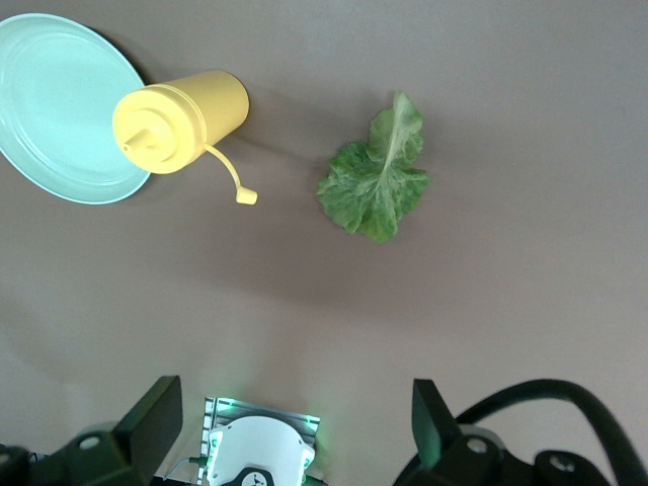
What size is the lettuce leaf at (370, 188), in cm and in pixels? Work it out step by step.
Actual span ≈ 13.9 cm
Edge pixels: (337, 223), (421, 137)
Span in the image = √((421 − 337)² + (223 − 137)²) = 120 px
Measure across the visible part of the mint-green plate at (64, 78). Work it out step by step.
Actual span ≈ 19.6 cm
Edge pixels: (74, 22), (74, 200)
Span in the image = 200 − 22 = 178 px
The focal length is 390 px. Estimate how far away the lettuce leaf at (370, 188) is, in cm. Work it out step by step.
Distance from the camera = focal length × actual span / span in the image = 390 × 13.9 / 120 = 45.2 cm
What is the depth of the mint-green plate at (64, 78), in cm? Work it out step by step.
Distance from the camera = focal length × actual span / span in the image = 390 × 19.6 / 178 = 42.9 cm
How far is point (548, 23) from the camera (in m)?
0.37
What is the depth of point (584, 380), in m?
0.58
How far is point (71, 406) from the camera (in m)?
0.70
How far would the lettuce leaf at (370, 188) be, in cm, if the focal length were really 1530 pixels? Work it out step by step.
Distance from the camera = focal length × actual span / span in the image = 1530 × 13.9 / 120 = 177.2 cm
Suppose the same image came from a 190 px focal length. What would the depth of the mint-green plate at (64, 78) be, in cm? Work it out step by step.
Distance from the camera = focal length × actual span / span in the image = 190 × 19.6 / 178 = 20.9 cm
